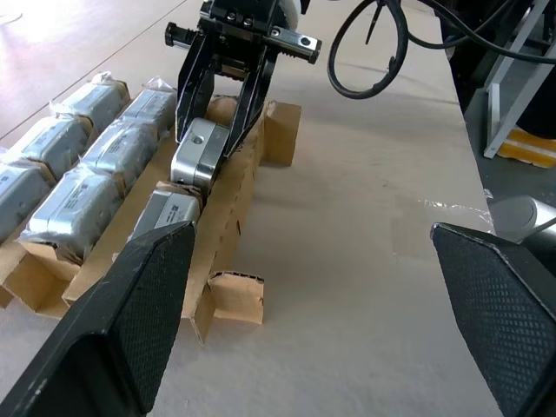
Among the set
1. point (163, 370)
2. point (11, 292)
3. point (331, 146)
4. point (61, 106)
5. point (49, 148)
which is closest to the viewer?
point (163, 370)

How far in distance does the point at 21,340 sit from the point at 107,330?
15.2cm

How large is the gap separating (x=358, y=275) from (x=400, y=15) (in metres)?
0.15

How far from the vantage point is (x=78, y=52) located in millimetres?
381

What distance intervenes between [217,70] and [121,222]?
0.397ft

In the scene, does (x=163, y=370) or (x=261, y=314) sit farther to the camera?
(x=261, y=314)

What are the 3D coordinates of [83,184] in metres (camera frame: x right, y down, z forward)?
(-0.101, -0.014, 0.176)

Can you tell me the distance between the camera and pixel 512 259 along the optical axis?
0.07m

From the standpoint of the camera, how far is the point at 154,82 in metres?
0.25

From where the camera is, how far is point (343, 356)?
0.561 feet

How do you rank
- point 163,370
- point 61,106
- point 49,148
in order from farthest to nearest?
point 61,106 → point 49,148 → point 163,370

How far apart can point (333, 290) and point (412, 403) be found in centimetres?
6.6

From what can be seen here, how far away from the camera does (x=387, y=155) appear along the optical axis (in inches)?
11.16

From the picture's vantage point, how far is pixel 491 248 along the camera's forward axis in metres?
0.07

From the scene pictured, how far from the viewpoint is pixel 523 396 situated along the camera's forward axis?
0.209ft

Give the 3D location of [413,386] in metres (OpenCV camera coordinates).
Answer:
(0.064, 0.084, 0.163)

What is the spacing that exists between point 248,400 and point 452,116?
30.7cm

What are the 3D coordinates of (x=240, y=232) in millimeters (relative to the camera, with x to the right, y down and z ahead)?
(-24, 13, 211)

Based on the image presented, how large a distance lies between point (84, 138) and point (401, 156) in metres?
0.23

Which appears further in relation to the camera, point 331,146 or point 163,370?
point 331,146

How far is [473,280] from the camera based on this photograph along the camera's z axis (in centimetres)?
8.0

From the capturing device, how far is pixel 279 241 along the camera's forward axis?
218 mm

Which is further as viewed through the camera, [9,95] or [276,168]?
[9,95]
